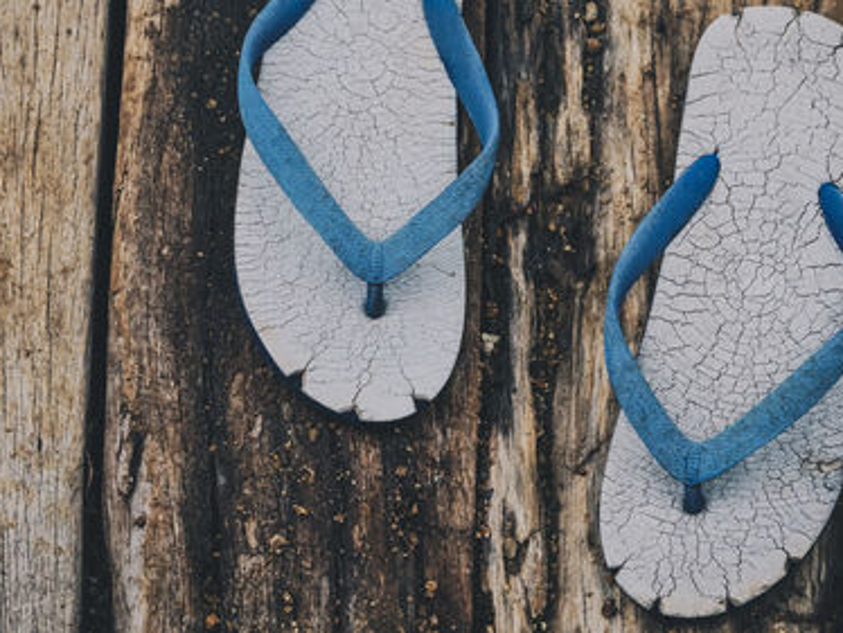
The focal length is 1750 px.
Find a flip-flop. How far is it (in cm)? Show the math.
Position in the image: (744, 323)
Edge pixels: (690, 616), (794, 12)
Apparent size = √((794 - 690)² + (616 - 12)²) = 613 px
Real size ≈ 27.9 cm
Distance from the camera = focal length · real size / apparent size = 1750 · 27.9 / 613 = 79.6 cm
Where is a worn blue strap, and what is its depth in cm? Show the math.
Position in the image: (771, 404)
Edge pixels: (672, 476), (826, 183)
Apparent size = √((826 - 672)² + (476 - 183)²) = 331 px
Real size ≈ 14.1 cm
Distance from the camera = focal length · real size / apparent size = 1750 · 14.1 / 331 = 74.5 cm
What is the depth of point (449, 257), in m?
0.80
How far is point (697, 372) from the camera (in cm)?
79.3
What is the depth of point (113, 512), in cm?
78.0
